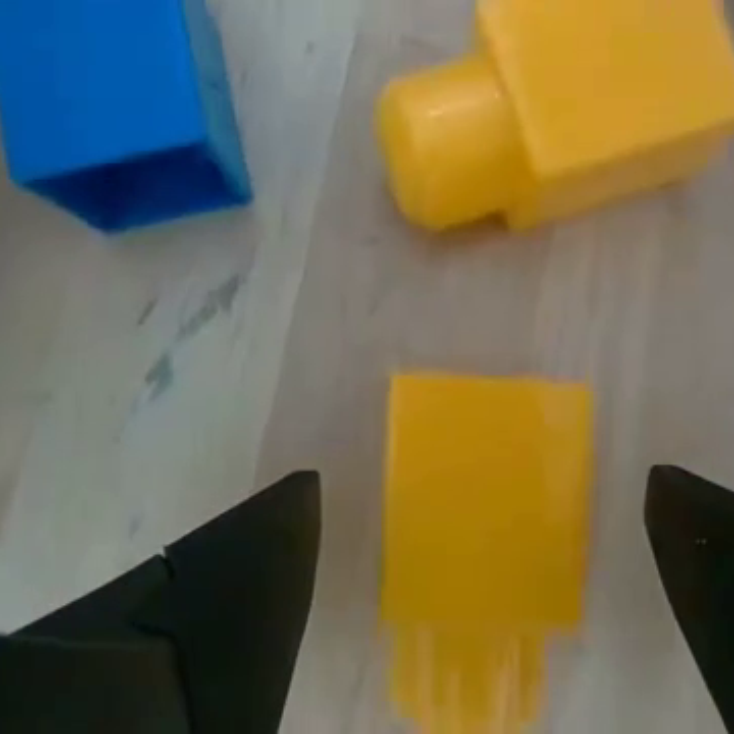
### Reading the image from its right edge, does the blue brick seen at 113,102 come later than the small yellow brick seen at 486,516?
yes

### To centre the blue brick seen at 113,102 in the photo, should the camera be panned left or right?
left

